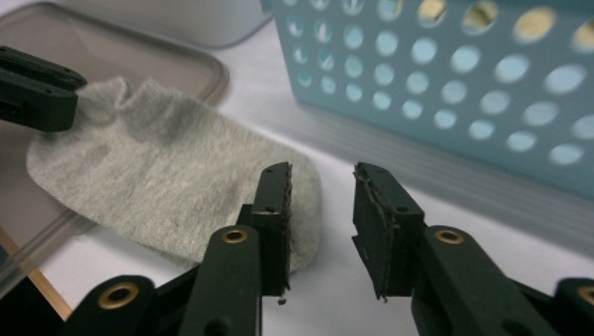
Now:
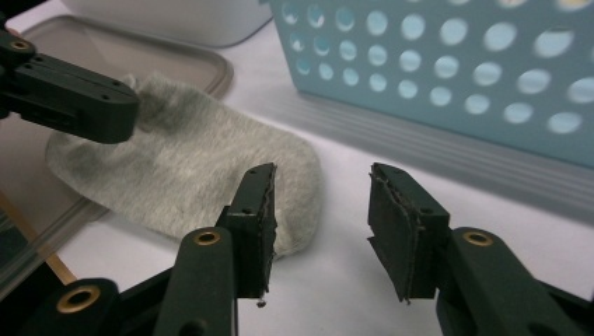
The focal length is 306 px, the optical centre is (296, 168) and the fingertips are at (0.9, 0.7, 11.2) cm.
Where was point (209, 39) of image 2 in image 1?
[204, 39]
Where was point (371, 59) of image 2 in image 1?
[377, 77]
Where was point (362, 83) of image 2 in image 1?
[365, 99]
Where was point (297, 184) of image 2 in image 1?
[303, 196]
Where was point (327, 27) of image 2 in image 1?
[333, 42]
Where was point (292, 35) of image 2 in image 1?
[294, 46]
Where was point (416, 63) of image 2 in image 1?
[424, 85]
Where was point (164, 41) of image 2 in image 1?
[155, 37]
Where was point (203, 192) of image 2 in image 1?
[200, 205]
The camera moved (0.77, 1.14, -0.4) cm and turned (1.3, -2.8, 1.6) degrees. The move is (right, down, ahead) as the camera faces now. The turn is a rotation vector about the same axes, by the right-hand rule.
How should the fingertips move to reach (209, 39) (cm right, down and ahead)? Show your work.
Same point in image 1: (204, 39)
Lens distortion: small
Without the rotation = (204, 39) rotated by (-1.3, 2.8, -1.6) degrees = (217, 51)
Disparity in y = 51 - 39 = 12 px
Pixels from centre = 51 - 168 = -117 px
Depth = (focal length · move down - pixels from centre · move ahead) / disparity = (306 · 1.14 - (-117) · (-0.4)) / 12 = (348.84 - 46.8) / 12 = 302.04 / 12 = 25.2 cm
Right of the camera = (x - centre x) · depth / focal length = (209 - 296) · 25.2 / 306 = -7.2 cm
Down from the camera = (y - centre y) · depth / focal length = (39 - 168) · 25.2 / 306 = -10.6 cm
From the fingertips = (right, down, depth) - fingertips = (-7.2, -10.6, 25.2) - (0.9, 0.7, 11.2) = (-8.1, -11.3, 14.0) cm
If I closed now, would that point be between the fingertips? no
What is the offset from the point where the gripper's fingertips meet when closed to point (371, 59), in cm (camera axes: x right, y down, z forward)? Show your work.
Same point in image 1: (377, 77)
Lens distortion: small
Without the rotation = (377, 77) rotated by (-1.3, 2.8, -1.6) degrees = (390, 81)
Disparity in y = 81 - 59 = 22 px
Pixels from centre = 81 - 168 = -87 px
Depth = (focal length · move down - pixels from centre · move ahead) / disparity = (306 · 1.14 - (-87) · (-0.4)) / 22 = (348.84 - 34.8) / 22 = 314.04 / 22 = 14.3 cm
Right of the camera = (x - centre x) · depth / focal length = (371 - 296) · 14.3 / 306 = 3.5 cm
Down from the camera = (y - centre y) · depth / focal length = (59 - 168) · 14.3 / 306 = -5.1 cm
From the fingertips = (right, down, depth) - fingertips = (3.5, -5.1, 14.3) - (0.9, 0.7, 11.2) = (2.6, -5.8, 3.1) cm
If I closed now, would that point be between the fingertips? no
